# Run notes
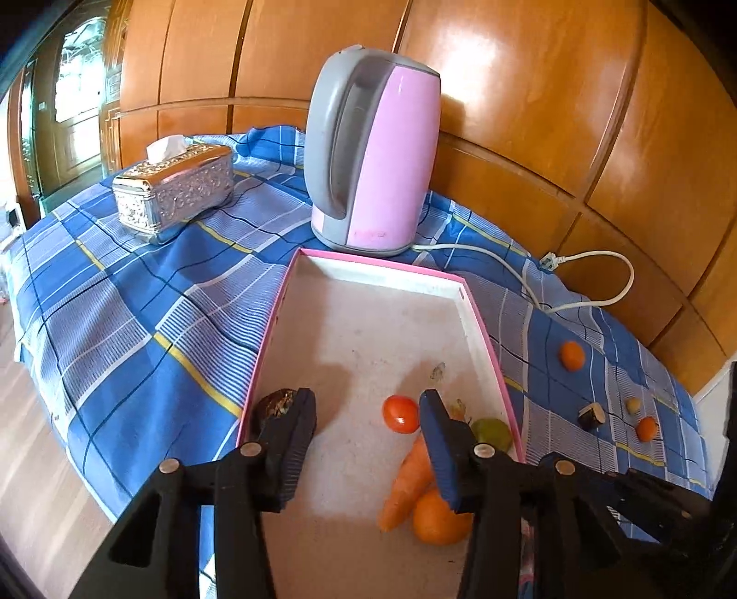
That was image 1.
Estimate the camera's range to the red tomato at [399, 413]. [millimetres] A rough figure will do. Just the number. 184
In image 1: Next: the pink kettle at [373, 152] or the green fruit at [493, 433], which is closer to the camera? green fruit
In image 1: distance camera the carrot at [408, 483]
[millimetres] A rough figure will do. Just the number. 149
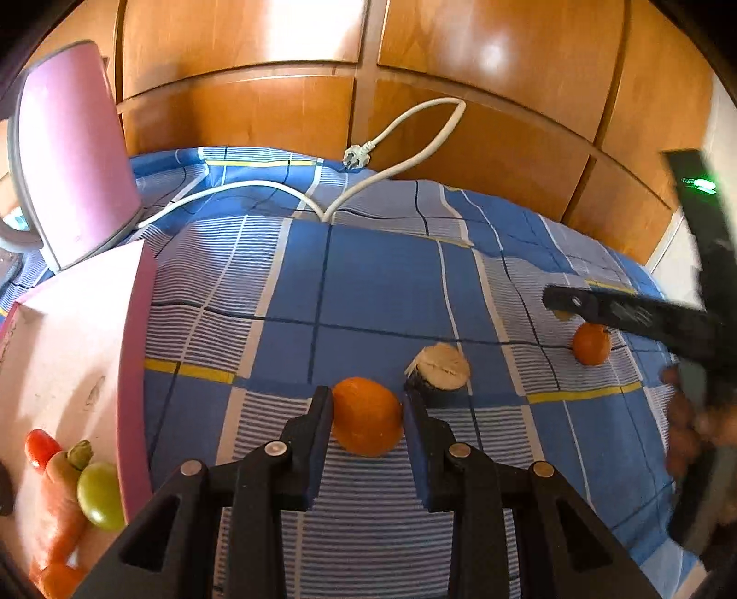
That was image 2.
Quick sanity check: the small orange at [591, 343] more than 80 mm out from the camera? Yes
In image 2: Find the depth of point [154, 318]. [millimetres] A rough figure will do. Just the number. 153
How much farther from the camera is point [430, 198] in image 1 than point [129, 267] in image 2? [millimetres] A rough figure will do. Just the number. 307
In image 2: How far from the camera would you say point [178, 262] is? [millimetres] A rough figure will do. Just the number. 192
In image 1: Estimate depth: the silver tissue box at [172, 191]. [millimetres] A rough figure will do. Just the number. 271
